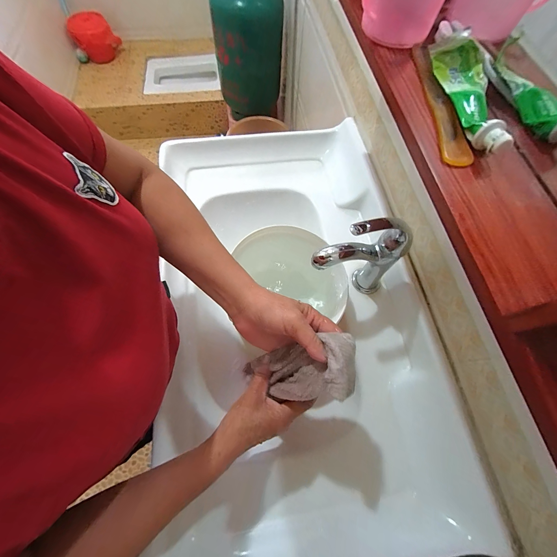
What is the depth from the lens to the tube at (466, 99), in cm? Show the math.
Edges: (443, 35), (499, 148)
True span across the view: about 12.7 cm
Span in pixels = sqrt((499 - 443)^2 + (148 - 35)^2) = 126 px
Focal length: about 260 px
Distance = focal length * true span / span in pixels = 260 * 12.7 / 126 = 26.2 cm
